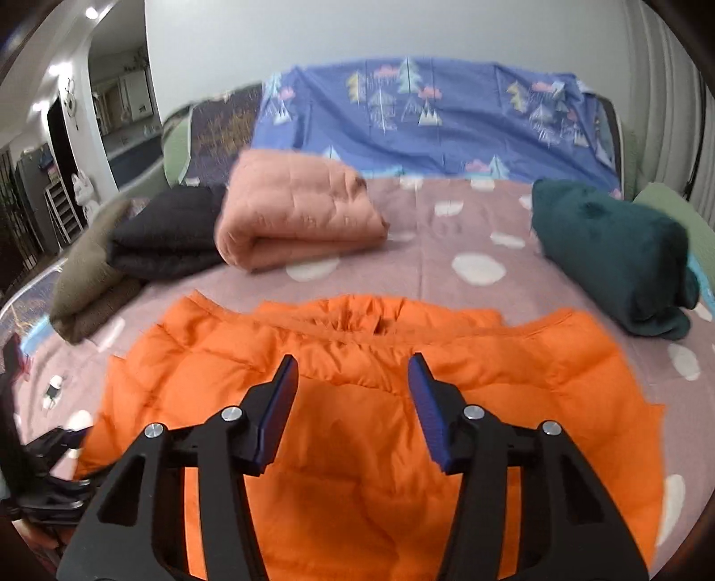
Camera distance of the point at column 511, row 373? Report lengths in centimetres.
13.5 cm

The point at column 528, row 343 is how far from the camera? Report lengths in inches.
6.1 in

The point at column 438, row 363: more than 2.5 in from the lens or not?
Yes

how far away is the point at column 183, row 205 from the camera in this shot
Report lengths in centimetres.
36.3 cm

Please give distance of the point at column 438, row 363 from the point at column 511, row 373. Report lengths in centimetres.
4.5 cm

